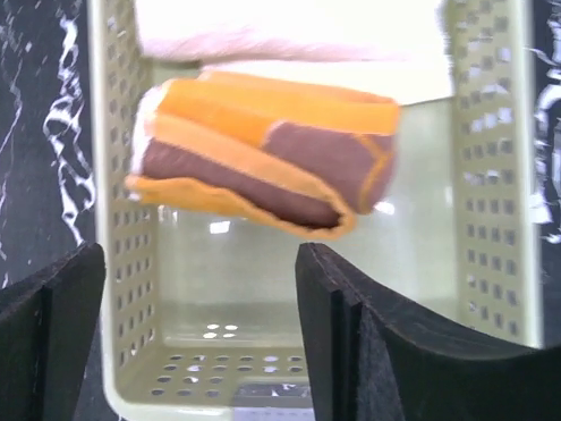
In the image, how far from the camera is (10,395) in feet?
0.262

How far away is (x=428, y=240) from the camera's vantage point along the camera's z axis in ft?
1.046

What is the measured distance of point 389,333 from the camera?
8.1 centimetres

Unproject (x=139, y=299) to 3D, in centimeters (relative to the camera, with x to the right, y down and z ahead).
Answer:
(-8.4, 5.2, 28.6)

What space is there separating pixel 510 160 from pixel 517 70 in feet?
0.137

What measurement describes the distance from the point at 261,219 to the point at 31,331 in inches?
6.68

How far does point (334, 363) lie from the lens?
4.44 inches

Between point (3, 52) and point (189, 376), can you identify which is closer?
point (189, 376)

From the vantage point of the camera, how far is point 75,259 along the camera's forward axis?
0.119 meters

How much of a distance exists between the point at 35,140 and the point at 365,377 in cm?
30.6

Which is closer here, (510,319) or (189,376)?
(510,319)

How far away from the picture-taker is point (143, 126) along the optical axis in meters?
0.258

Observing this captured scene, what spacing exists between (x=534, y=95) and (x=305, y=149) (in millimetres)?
168

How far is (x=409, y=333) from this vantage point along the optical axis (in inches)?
3.13

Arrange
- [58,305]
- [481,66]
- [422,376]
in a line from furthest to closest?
1. [481,66]
2. [58,305]
3. [422,376]

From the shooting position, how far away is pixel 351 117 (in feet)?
0.807

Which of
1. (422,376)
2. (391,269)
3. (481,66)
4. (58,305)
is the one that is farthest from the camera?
(391,269)

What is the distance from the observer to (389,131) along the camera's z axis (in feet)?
0.806

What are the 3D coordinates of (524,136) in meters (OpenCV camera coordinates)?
(0.112, -0.034, 0.239)

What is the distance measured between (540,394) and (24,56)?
360mm

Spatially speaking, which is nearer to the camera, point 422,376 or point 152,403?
point 422,376

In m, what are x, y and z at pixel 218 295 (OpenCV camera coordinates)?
(-0.042, 0.056, 0.325)

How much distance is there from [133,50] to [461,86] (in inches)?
7.68
